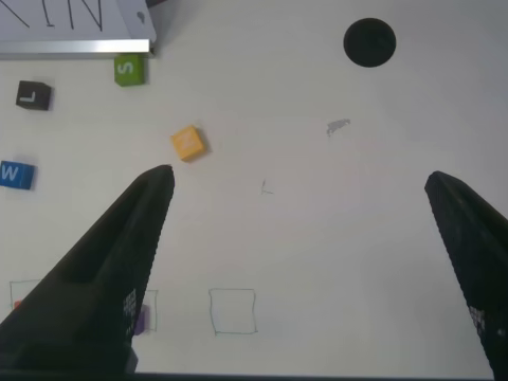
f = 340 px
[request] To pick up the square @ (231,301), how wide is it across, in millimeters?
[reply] 46 mm
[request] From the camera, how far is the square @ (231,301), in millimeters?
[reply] 373 mm
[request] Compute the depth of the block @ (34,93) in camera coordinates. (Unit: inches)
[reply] 15.4 in
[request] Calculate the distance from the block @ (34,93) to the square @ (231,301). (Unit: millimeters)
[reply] 327 mm
